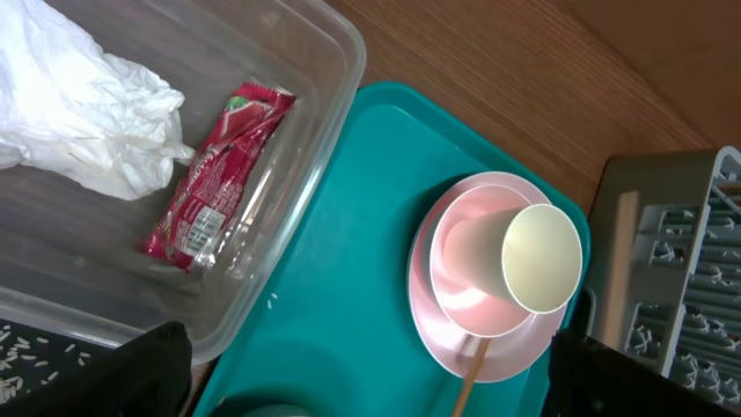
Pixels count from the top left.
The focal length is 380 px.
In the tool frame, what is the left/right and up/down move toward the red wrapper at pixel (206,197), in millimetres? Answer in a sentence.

To center the red wrapper at pixel (206,197) on the tool axis, the gripper moves 106 mm to the left and 27 mm down.

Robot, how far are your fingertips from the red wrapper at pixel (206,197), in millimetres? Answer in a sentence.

The red wrapper at pixel (206,197) sits 186 mm from the gripper's fingertips.

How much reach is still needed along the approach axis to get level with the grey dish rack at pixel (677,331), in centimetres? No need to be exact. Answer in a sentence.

Looking down the gripper's axis, the fingertips are behind the grey dish rack at pixel (677,331) by 16 cm.

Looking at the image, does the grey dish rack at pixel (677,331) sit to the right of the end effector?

yes

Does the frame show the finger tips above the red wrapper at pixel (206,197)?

No.

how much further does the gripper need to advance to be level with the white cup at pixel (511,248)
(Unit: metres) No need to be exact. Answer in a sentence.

Counting only the direction the gripper points, the white cup at pixel (511,248) is ahead of the jaw tips by 0.14 m.

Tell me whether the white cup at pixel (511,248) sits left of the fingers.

no

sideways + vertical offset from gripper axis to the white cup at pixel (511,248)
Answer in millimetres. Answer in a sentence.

The alignment correction needed for the white cup at pixel (511,248) in the gripper frame is 93 mm to the right and 62 mm down.

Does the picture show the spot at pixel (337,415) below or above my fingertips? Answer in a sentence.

In the picture, the spot at pixel (337,415) is below the fingertips.

